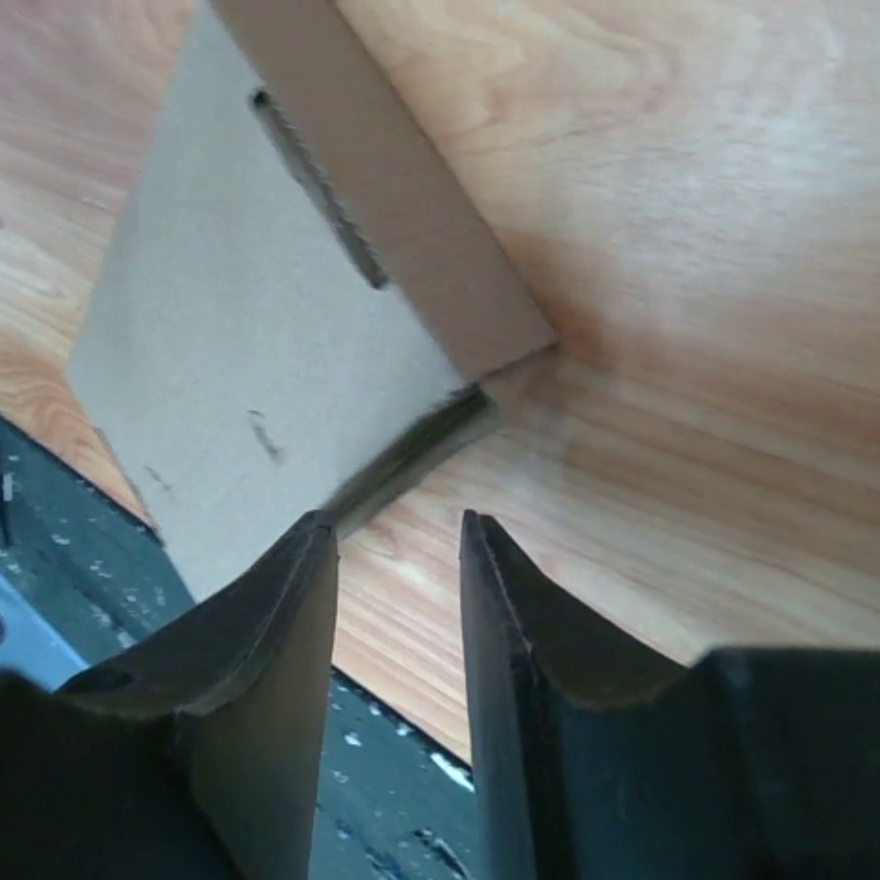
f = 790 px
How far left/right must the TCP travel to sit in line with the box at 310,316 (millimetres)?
9 to the left
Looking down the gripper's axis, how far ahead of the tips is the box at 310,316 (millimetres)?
24
